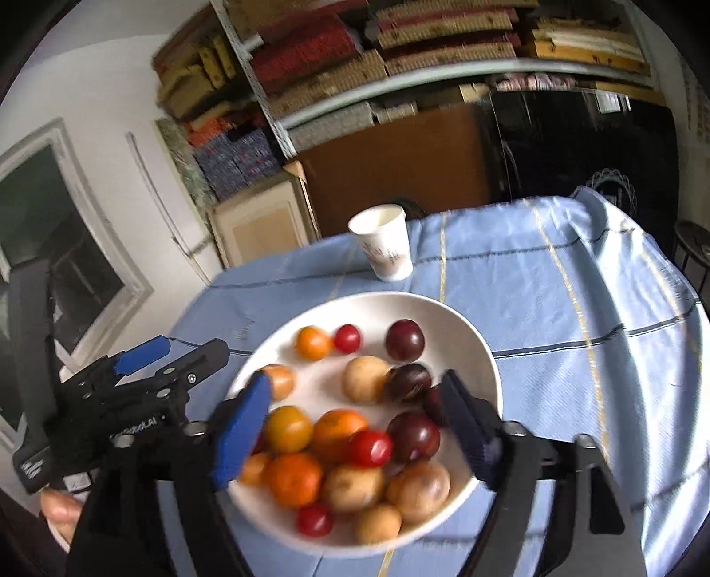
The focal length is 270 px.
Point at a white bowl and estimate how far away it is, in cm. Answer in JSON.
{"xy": [455, 345], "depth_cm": 23.2}
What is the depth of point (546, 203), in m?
0.359
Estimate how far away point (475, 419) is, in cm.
7.8
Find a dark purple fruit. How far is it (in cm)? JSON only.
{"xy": [405, 337], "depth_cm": 24.0}
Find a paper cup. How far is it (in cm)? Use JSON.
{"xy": [385, 261], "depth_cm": 35.3}
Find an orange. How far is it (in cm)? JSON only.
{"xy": [294, 477], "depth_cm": 16.1}
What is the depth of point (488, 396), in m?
0.177
